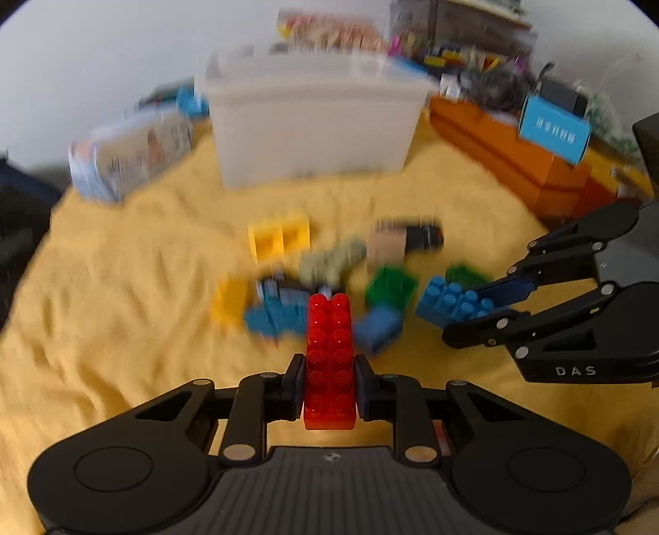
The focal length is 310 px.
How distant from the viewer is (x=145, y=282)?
8.84 inches

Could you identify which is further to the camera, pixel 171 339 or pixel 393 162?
pixel 393 162

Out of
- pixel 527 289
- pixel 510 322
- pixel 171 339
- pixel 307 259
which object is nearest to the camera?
pixel 510 322

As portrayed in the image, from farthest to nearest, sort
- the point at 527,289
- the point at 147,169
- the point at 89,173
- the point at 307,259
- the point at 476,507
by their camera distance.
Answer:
the point at 147,169, the point at 89,173, the point at 307,259, the point at 527,289, the point at 476,507

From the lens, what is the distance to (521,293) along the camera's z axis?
0.567 ft

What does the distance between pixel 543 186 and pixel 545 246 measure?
246mm

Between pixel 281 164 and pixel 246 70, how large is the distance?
17.8cm

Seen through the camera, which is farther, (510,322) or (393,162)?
(393,162)

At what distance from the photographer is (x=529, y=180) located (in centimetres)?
34.8

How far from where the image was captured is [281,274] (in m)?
0.227

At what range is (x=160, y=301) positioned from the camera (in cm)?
21.5

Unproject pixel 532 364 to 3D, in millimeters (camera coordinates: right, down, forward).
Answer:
(95, 33, 119)

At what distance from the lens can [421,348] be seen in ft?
0.677

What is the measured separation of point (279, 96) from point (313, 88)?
35 millimetres

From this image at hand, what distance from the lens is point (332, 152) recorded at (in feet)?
1.104

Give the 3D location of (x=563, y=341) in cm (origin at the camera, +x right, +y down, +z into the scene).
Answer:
(10.6, 2.2, 11.0)

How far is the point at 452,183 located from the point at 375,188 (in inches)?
4.27

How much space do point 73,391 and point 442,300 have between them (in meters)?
0.262

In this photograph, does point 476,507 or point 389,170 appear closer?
point 476,507

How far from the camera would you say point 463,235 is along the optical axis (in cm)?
29.5

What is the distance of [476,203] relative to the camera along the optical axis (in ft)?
1.107

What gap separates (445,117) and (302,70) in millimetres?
285

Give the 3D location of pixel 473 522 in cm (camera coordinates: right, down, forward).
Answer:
(2.5, 4.0, 3.9)
